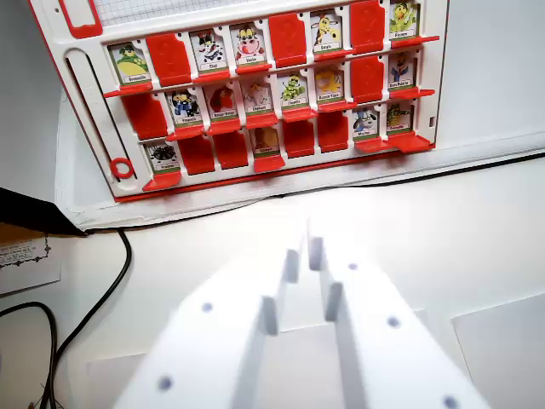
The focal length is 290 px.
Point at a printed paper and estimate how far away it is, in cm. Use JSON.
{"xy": [25, 261], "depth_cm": 28.4}
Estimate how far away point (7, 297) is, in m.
0.27
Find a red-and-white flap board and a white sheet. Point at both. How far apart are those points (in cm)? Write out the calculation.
Red-and-white flap board: pixel (85, 102), depth ≈ 24.1 cm
White sheet: pixel (507, 349), depth ≈ 24.1 cm
Difference across the image ≈ 40.1 cm
Depth difference = 24.1 - 24.1 = 0.0 cm
Straight-line distance = √(difference across the image² + depth difference²) = √(40.1² + 0.0²) = 40.1 cm
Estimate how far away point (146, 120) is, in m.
0.25
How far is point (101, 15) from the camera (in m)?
0.22
